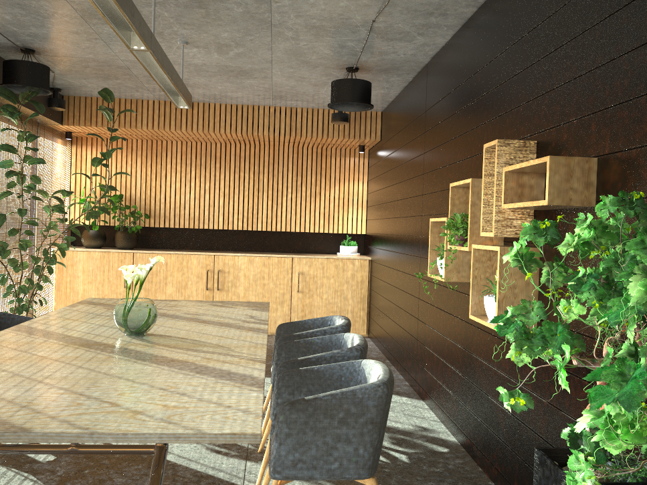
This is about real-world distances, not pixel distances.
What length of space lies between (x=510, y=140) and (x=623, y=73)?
2.98 feet

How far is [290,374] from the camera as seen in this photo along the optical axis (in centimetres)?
360

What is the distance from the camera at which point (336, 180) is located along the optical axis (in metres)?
10.0

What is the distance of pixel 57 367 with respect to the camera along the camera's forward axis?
10.2 ft

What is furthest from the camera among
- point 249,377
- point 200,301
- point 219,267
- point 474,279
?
point 219,267

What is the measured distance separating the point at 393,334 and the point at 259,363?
4.42m

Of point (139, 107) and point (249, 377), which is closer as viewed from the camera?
point (249, 377)

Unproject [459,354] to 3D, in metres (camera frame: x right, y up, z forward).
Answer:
(1.12, -0.92, 4.89)

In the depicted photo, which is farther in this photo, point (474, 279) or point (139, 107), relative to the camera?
point (139, 107)

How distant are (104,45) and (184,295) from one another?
4279 millimetres

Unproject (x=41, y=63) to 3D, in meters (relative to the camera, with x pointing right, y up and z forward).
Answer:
(-3.24, 2.06, 6.81)

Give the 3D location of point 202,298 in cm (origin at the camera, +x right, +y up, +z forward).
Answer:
(-189, -87, 928)

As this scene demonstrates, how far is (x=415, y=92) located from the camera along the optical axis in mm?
6767

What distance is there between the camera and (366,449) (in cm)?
304

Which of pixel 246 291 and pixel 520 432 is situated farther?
pixel 246 291

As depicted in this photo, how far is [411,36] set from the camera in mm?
5429

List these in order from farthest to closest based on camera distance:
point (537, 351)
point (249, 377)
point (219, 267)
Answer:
point (219, 267) > point (249, 377) > point (537, 351)

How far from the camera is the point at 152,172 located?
976 centimetres

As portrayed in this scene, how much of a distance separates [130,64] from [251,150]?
334 centimetres

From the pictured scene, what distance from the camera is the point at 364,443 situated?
120 inches

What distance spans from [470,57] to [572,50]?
1753 millimetres

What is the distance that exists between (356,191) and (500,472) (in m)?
6.57

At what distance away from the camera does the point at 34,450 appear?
2.86 meters
